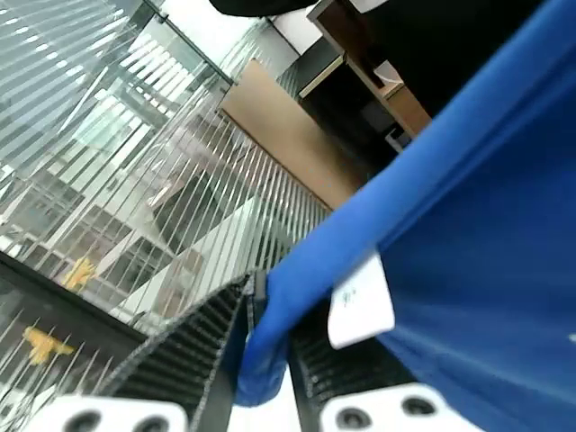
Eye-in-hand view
Camera-to-spot at 322,348 range?
=> about 92 mm
How far is the spot at 111,57 from me, looking through this camera?
=> about 1343 mm
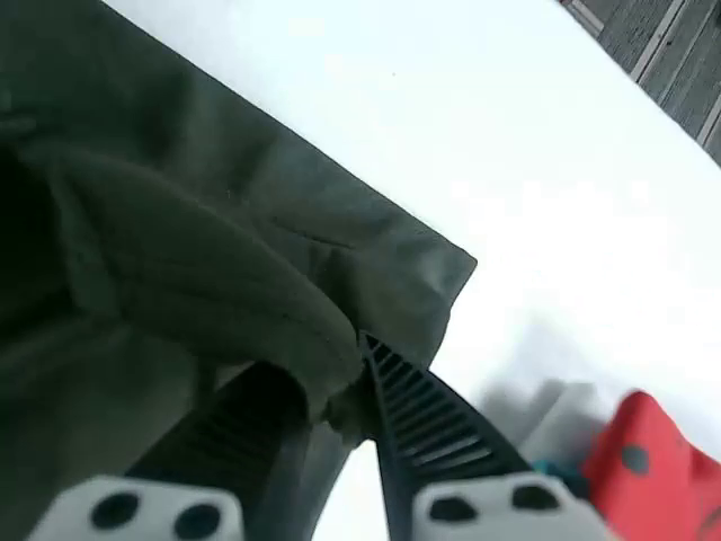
Camera-to-spot at 46,58 range?
=> about 155 mm
How far is the spot at 344,151 from me, looking through this camera?
=> about 198 mm
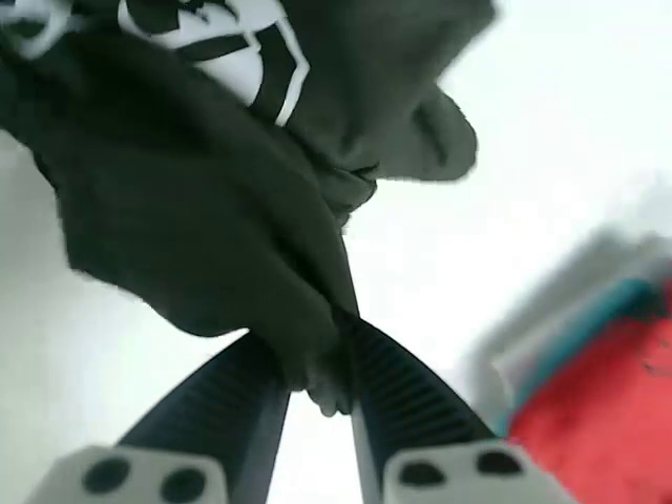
Camera-to-spot at 567,414 range?
=> about 220 mm
How far is the spot at 432,181 from me, looking through this camera?
=> about 237 mm
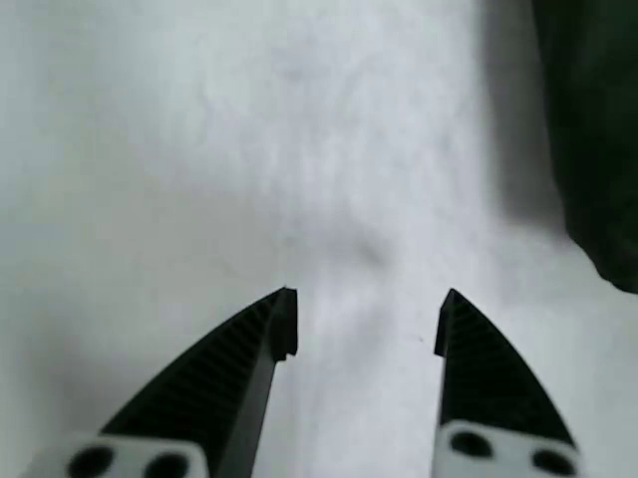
Camera-to-spot at 378,27 range?
=> about 141 mm
How far is the spot at 215,48 from me, looking through this camera?
=> about 149 mm
